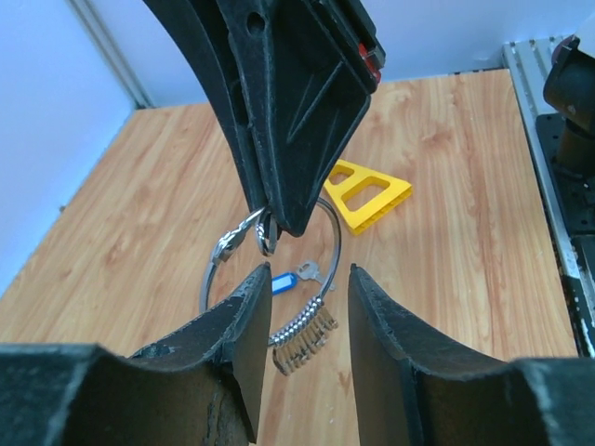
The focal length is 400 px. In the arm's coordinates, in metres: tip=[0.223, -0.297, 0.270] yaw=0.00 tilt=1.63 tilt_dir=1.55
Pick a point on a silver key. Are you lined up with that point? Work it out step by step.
Silver key: at (308, 271)
Where the gripper would land if lowered straight down: below the image
Error right in the image: about -0.071 m
Error up in the image: about 0.186 m
Image right, in the arm's axes = (cos(yaw), sin(yaw)) = (cos(0.00), sin(0.00)) = (1.000, 0.000)
Image up, in the arm's axes = (-sin(yaw), cos(yaw)) = (0.000, 1.000)
Move = error right * image right + error up * image up = -0.071 * (1.000, 0.000) + 0.186 * (0.000, 1.000) = (-0.071, 0.186) m
Goal = tip + move = (0.223, -0.297) + (-0.071, 0.186) = (0.152, -0.111) m
Distance to move = sqrt((-0.071)^2 + 0.186^2) = 0.199 m
Lined up (within 0.02 m)? 0.199 >= 0.02, so no
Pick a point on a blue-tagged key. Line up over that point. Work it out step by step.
Blue-tagged key: at (283, 282)
Where the gripper would land if lowered straight down: below the image
Error right in the image: about -0.100 m
Error up in the image: about 0.175 m
Image right, in the arm's axes = (cos(yaw), sin(yaw)) = (cos(0.00), sin(0.00)) = (1.000, 0.000)
Image up, in the arm's axes = (-sin(yaw), cos(yaw)) = (0.000, 1.000)
Move = error right * image right + error up * image up = -0.100 * (1.000, 0.000) + 0.175 * (0.000, 1.000) = (-0.100, 0.175) m
Goal = tip + move = (0.223, -0.297) + (-0.100, 0.175) = (0.123, -0.122) m
Distance to move = sqrt((-0.100)^2 + 0.175^2) = 0.202 m
Lined up already (within 0.02 m)? 0.202 >= 0.02, so no
